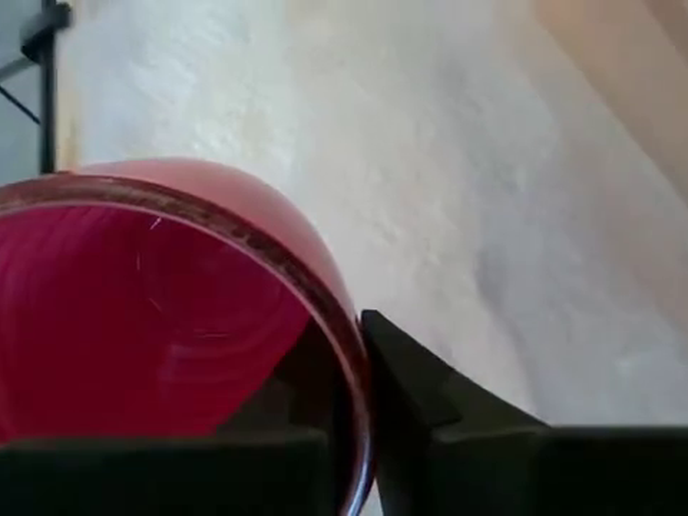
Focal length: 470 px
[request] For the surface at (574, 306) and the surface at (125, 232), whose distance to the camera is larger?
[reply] the surface at (574, 306)
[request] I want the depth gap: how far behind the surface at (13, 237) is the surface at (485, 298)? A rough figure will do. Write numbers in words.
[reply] fifteen centimetres
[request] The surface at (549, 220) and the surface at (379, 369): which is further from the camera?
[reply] the surface at (549, 220)
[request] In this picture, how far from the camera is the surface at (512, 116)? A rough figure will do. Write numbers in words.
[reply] twenty-six centimetres
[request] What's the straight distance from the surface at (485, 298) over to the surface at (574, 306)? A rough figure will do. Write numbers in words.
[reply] four centimetres
